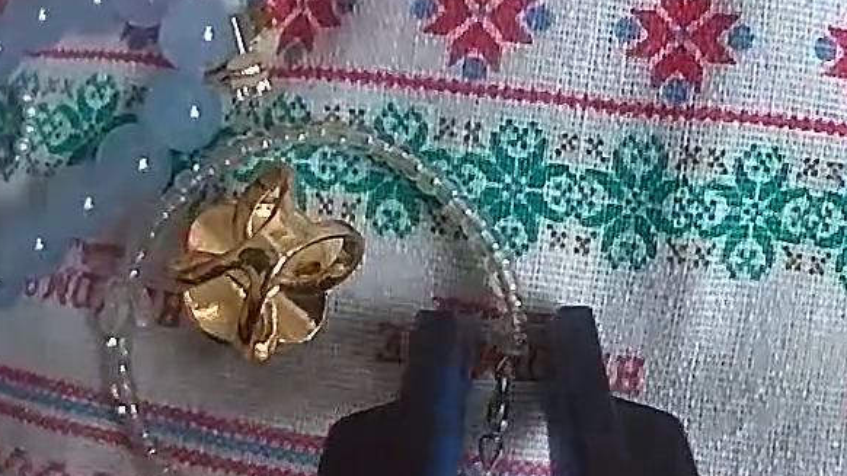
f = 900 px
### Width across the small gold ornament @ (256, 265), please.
approximately 2.4 centimeters

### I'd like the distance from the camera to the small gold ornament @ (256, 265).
approximately 12.3 centimeters

